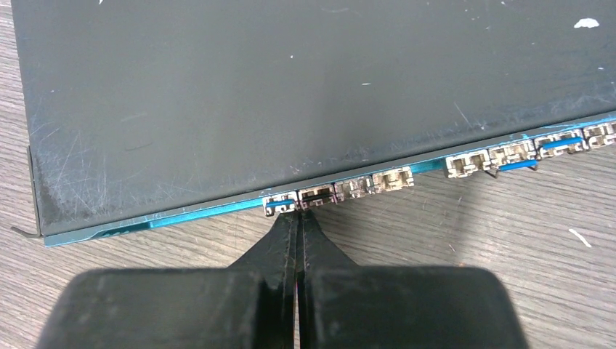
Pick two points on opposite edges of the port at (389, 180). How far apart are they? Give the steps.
Actual size ≈ 1.4 cm
Edge pixels: (373, 184), (412, 176)
Apparent size = √((412 - 373)² + (184 - 176)²) = 40 px
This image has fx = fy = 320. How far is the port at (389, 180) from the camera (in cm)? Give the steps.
Depth = focal length · actual size / apparent size = 320 · 1.4 / 40 = 11.2 cm
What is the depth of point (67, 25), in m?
0.14
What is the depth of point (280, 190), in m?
0.11
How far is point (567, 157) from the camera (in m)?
0.13
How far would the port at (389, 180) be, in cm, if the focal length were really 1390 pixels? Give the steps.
Depth = focal length · actual size / apparent size = 1390 · 1.4 / 40 = 48.6 cm
